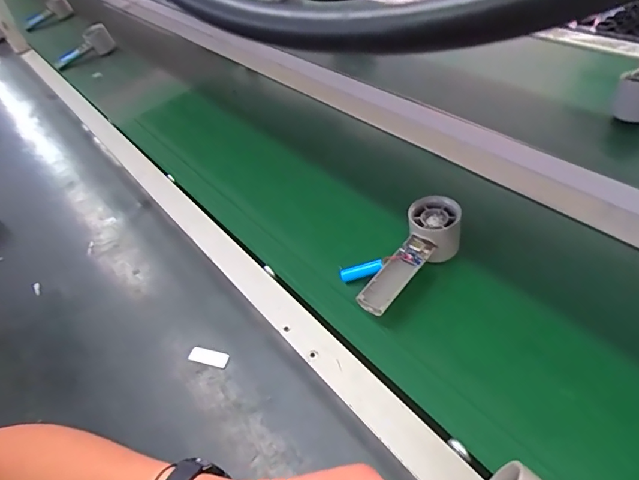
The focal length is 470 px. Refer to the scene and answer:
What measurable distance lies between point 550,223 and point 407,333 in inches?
10.21

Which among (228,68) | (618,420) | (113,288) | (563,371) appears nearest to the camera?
(618,420)

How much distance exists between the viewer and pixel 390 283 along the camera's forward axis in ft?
1.632

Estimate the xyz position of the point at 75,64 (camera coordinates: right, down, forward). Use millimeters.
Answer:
(-547, -393, 1063)

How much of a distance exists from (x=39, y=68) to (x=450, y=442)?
120.5 cm

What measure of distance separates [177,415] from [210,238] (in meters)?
0.238

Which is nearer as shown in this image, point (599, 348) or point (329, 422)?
point (329, 422)

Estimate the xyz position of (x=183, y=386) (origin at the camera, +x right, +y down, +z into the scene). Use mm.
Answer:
(-140, 150, 489)

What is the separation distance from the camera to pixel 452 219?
1.736 feet

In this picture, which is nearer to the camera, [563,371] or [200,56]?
[563,371]

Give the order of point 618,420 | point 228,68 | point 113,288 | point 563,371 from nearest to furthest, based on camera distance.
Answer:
point 618,420, point 563,371, point 113,288, point 228,68

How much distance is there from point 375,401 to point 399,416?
0.026m

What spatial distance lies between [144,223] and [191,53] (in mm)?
556

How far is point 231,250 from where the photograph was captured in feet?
1.963

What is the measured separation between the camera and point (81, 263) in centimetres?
63.2

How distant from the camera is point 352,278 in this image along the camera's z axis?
1.772 ft

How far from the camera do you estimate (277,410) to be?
0.451m

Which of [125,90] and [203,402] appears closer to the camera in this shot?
[203,402]

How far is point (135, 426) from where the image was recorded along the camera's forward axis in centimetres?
46.7

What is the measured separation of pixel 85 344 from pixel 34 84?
814 mm

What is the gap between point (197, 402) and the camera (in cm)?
47.1

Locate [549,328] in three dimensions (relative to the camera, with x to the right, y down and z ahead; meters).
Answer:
(0.240, 0.092, 0.494)

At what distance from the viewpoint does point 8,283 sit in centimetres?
67.0
